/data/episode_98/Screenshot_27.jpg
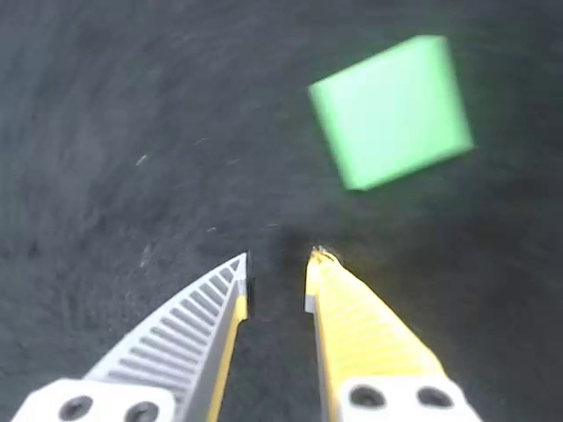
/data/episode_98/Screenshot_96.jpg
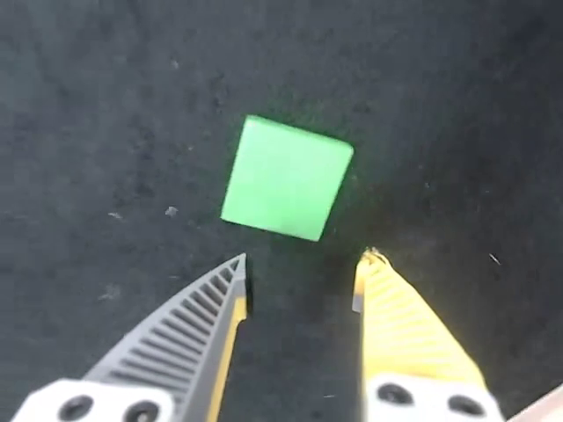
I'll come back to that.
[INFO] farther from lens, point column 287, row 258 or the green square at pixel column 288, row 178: point column 287, row 258
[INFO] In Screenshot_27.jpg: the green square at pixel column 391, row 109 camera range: 11.9 centimetres
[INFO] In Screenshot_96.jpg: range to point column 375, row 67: 12.5 centimetres
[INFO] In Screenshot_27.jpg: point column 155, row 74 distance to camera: 13.1 centimetres
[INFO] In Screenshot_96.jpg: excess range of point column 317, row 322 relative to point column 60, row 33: 4.6 centimetres
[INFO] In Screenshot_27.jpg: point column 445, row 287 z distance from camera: 14.4 centimetres
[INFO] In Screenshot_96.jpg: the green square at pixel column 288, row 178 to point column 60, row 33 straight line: 8.1 centimetres
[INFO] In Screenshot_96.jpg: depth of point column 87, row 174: 13.7 centimetres
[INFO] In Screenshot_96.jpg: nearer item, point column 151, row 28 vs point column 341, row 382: point column 151, row 28
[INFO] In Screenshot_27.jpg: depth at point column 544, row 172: 13.4 centimetres
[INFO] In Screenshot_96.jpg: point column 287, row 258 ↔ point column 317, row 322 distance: 3.3 centimetres
